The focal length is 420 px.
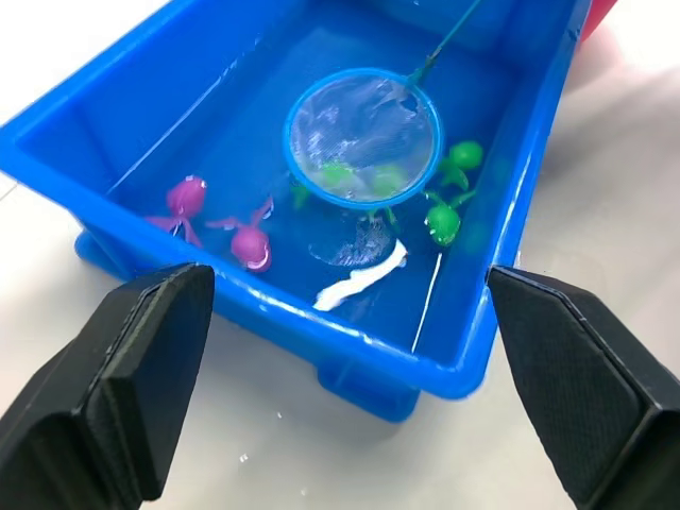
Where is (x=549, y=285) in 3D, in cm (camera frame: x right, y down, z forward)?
(3.9, 0.6, 7.7)

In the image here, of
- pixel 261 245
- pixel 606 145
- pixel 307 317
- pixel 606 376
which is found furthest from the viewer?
pixel 606 145

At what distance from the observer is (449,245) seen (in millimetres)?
216

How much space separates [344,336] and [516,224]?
81 millimetres

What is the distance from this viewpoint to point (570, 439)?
6.9 centimetres

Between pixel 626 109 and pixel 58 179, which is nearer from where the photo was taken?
pixel 58 179

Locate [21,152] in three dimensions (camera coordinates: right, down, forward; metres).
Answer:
(-0.112, -0.036, 0.146)

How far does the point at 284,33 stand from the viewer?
0.893ft

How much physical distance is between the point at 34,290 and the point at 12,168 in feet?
0.265

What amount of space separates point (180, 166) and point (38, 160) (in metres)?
0.074

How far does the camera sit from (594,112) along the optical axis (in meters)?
0.318

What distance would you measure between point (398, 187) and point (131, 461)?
162 mm

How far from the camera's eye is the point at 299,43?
0.279m

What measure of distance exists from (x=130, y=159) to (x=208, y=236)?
5.3 cm

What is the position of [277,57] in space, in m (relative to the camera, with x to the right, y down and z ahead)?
(-0.039, -0.127, 0.267)

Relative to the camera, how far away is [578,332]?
2.62 inches

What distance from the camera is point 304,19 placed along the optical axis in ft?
0.930

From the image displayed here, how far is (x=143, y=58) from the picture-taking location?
180 millimetres

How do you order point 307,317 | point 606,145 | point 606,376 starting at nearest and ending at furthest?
point 606,376, point 307,317, point 606,145

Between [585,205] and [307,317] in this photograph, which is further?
[585,205]

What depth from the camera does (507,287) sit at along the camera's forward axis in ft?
0.298

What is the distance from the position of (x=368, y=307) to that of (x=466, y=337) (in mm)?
72

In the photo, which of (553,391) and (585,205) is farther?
(585,205)
